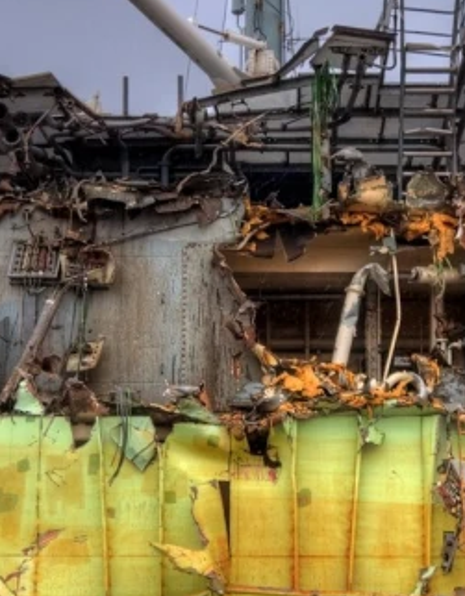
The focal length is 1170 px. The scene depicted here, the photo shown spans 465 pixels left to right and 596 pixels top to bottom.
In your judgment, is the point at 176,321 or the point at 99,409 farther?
the point at 176,321

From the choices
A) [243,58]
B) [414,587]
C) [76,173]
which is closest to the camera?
[414,587]

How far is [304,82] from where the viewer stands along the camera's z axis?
1876 cm

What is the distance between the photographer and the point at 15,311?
16.8 m

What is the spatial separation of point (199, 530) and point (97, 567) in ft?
3.99

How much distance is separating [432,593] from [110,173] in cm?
1050

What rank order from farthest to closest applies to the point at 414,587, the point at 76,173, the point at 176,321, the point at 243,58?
the point at 243,58 > the point at 76,173 > the point at 176,321 > the point at 414,587

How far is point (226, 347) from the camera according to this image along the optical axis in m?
17.0

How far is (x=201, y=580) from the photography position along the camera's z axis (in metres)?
13.1

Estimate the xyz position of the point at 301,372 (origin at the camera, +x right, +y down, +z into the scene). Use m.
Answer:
(0.83, 0.90, 14.34)

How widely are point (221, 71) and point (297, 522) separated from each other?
1084 centimetres

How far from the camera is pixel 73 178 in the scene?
18636 mm

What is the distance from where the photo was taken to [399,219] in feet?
53.3

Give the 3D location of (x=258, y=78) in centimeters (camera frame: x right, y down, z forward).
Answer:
(45, -380, 2001)

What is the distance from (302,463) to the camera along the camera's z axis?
43.6 feet

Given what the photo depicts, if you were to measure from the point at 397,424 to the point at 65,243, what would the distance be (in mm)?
5900

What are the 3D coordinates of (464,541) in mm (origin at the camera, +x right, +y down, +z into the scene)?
(2500, 2616, 12916)

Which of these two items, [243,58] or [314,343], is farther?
[243,58]

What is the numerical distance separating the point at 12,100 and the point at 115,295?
13.7ft

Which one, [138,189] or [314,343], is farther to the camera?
[314,343]

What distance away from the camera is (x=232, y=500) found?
13.3 m

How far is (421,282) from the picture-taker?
16.8 m

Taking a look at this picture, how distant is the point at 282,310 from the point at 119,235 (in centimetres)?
466
